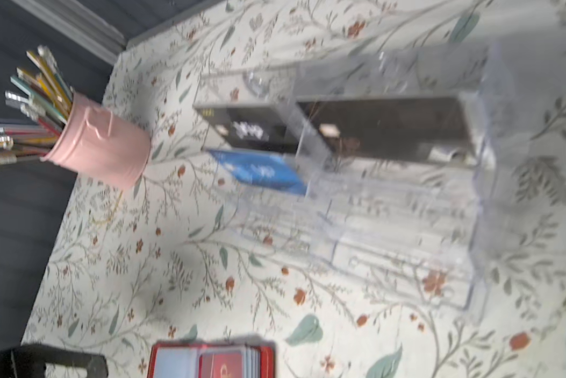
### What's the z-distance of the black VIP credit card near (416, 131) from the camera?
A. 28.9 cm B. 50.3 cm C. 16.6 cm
C

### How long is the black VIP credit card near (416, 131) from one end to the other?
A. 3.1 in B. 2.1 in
A

